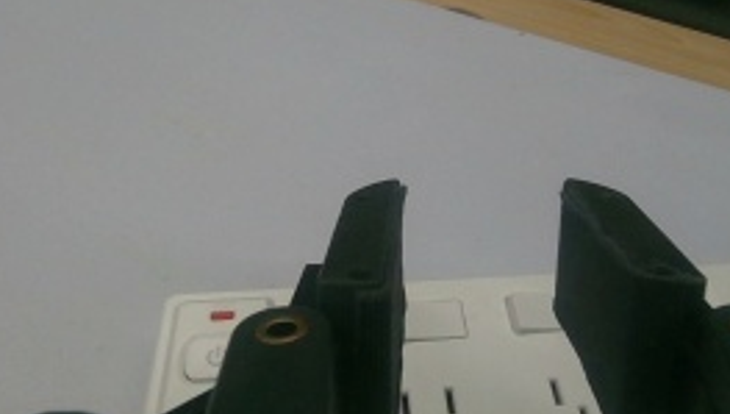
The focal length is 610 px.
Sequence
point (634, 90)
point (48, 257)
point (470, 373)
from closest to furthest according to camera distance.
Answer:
point (470, 373) → point (48, 257) → point (634, 90)

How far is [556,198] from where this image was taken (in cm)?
25.7

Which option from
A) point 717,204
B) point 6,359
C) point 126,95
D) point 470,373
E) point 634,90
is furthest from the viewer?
point 634,90

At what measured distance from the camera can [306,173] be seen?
0.859ft

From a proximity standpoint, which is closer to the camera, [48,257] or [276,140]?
[48,257]

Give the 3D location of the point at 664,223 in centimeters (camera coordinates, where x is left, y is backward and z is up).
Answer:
(-12.9, -24.9, -0.7)

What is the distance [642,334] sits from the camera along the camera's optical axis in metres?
0.07

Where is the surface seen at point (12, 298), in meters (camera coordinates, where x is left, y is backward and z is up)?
(0.120, -0.217, -0.031)

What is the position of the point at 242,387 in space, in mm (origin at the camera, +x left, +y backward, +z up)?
(12, -62, -18)

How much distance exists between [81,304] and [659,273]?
0.20 m

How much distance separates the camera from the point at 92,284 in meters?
0.22

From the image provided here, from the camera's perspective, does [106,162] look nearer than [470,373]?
No

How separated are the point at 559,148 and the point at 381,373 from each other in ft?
0.75

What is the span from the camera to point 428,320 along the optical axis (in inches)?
7.31

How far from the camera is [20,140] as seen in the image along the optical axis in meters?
0.27

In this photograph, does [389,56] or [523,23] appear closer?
[389,56]

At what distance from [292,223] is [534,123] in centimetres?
13.0

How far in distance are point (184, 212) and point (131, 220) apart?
1.9 centimetres

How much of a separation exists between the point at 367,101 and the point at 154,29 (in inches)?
5.01

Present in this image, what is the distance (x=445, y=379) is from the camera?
17.4 cm

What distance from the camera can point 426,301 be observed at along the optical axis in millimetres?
190

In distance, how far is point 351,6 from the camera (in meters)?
0.36

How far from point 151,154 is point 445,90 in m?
0.14
